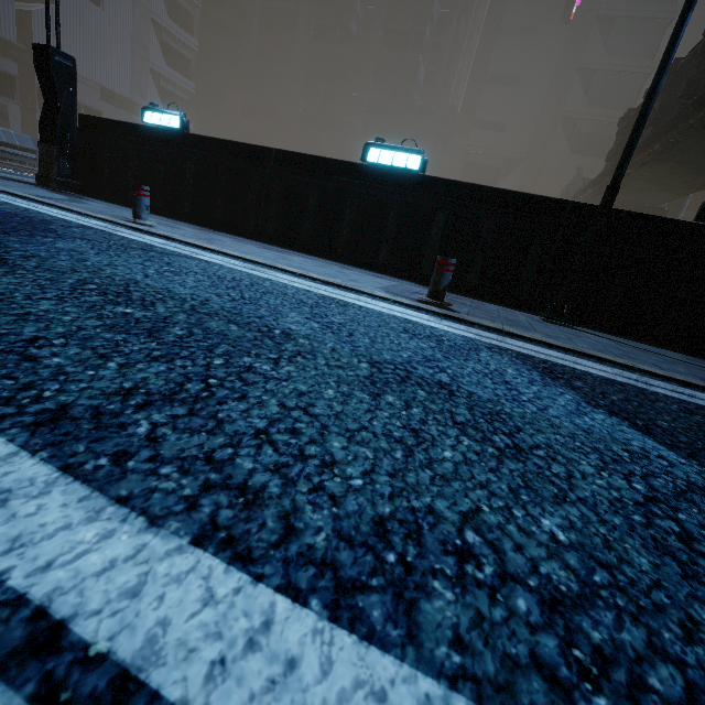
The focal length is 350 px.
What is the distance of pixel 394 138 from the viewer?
5600 centimetres

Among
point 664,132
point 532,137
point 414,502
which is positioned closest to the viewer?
point 414,502

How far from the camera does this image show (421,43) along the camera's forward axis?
51781 millimetres

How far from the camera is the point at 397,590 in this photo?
645 mm

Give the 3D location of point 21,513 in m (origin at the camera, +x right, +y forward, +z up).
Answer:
(-0.58, 0.62, -0.29)

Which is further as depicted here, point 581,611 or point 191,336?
point 191,336

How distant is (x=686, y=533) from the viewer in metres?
1.02

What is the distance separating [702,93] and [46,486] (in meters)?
22.2

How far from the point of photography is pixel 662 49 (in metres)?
75.3

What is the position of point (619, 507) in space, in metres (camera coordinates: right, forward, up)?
(0.81, 1.07, -0.47)

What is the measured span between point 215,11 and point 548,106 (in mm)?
58364

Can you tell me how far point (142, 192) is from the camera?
5.64 metres

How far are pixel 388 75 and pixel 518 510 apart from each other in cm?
6823

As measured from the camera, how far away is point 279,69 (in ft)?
206

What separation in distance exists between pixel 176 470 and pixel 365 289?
3.71 meters

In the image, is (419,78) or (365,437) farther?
(419,78)

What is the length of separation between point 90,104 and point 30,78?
21.2 ft

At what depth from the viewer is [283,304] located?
2.63 meters

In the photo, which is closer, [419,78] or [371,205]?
[371,205]

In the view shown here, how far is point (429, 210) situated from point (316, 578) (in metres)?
7.06

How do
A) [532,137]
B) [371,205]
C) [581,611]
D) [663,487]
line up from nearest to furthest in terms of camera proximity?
[581,611], [663,487], [371,205], [532,137]

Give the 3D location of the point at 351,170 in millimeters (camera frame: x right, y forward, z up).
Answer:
(-11, 7238, 3744)

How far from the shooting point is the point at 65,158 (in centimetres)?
867
